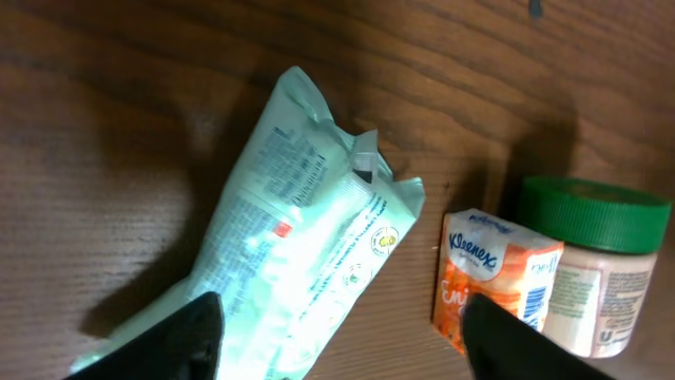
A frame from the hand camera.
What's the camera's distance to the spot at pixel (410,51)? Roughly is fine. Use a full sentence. The distance between the lens and the spot at pixel (410,51) is 15 cm.
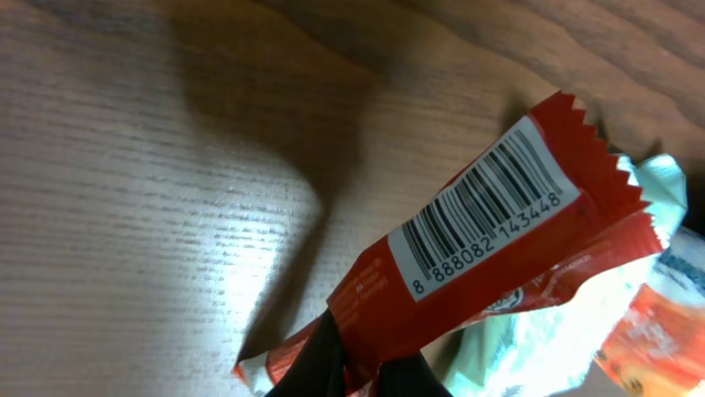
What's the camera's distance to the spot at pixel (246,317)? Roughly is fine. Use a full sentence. The distance between the lens and the spot at pixel (246,317) is 13 cm.
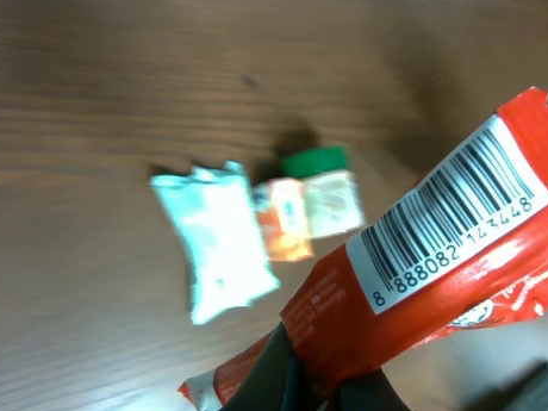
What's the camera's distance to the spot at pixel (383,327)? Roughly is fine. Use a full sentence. The distance between the lens and the spot at pixel (383,327) is 7 cm.
